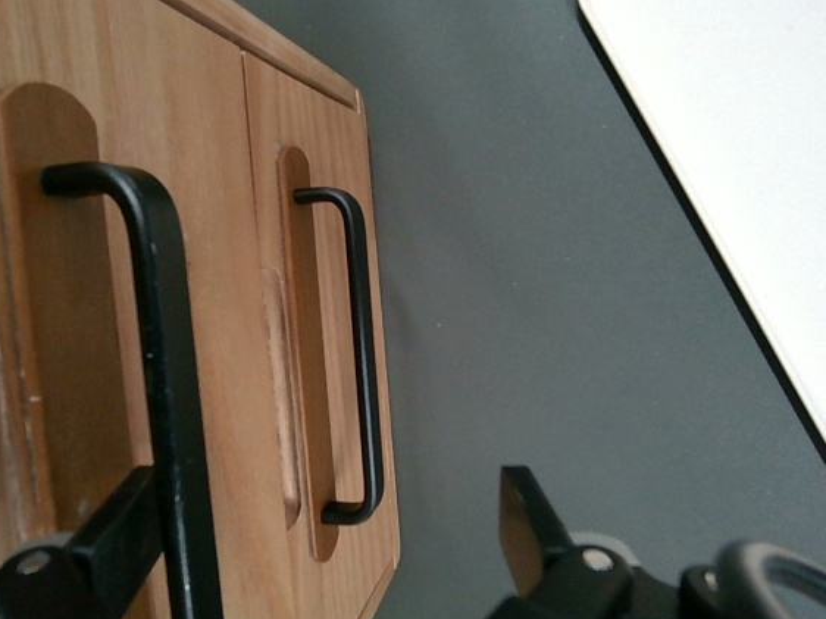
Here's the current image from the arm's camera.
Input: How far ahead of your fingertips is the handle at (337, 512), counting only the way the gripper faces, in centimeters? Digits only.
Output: 12.4
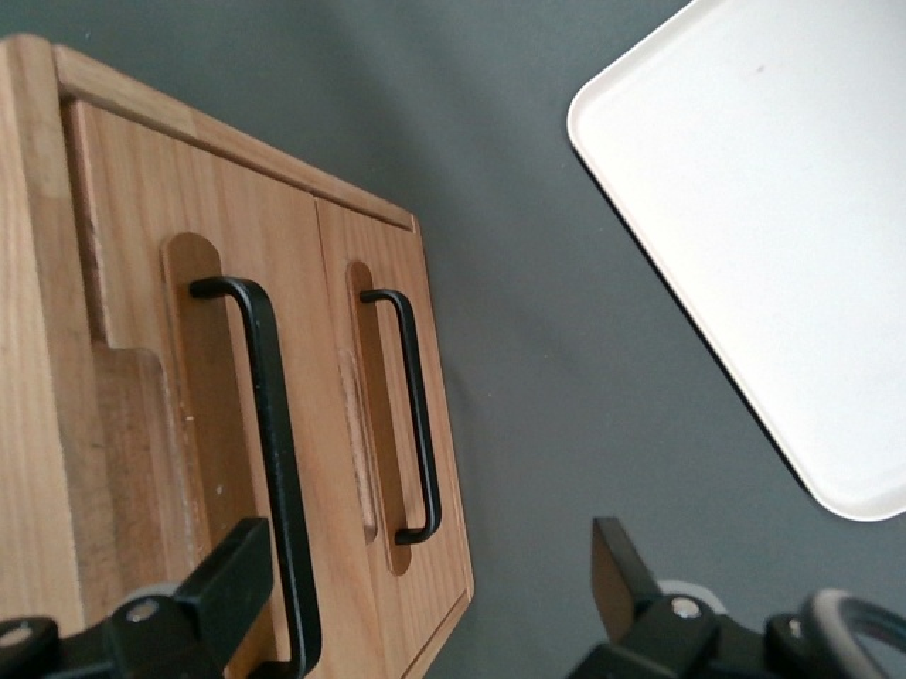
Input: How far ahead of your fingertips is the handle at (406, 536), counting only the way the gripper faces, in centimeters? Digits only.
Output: 19.0
